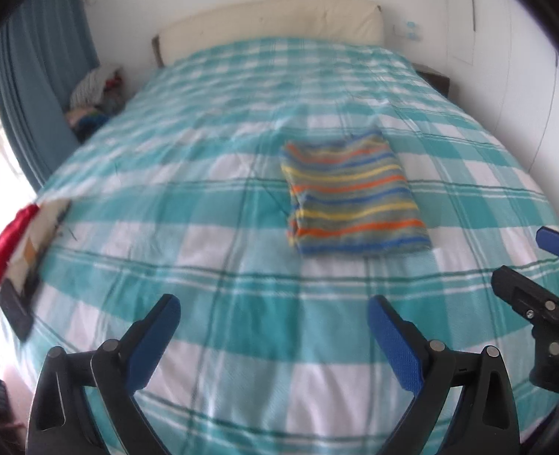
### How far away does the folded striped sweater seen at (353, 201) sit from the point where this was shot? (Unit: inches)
About 12.1 in

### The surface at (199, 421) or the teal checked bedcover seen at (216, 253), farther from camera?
The teal checked bedcover seen at (216, 253)

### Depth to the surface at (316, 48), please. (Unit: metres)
About 1.033 m

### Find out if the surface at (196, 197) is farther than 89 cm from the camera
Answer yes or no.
No

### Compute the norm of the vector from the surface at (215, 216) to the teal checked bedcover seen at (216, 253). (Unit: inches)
About 2.6 in

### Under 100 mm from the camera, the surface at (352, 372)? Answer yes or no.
No

